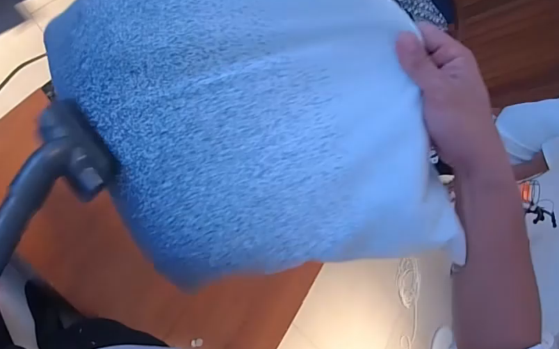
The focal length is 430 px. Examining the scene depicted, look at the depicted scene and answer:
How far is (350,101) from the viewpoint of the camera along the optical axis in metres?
0.336

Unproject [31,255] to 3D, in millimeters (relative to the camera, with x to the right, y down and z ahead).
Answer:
(-539, 173, 805)

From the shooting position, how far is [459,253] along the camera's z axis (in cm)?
35.3

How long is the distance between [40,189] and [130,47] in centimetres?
16.7

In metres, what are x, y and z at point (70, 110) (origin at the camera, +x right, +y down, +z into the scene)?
(-0.223, -0.069, 0.415)

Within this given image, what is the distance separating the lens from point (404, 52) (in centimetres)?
31.4

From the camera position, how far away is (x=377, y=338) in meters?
2.240

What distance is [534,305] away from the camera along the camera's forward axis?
348mm

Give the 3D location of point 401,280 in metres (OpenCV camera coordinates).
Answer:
(0.766, 0.661, 2.546)

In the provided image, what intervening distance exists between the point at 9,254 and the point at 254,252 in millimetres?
255

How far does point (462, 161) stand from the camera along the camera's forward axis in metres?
0.331

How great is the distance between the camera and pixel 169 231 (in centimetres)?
43.0

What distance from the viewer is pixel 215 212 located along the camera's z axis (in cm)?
39.2

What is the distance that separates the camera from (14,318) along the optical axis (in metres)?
1.039
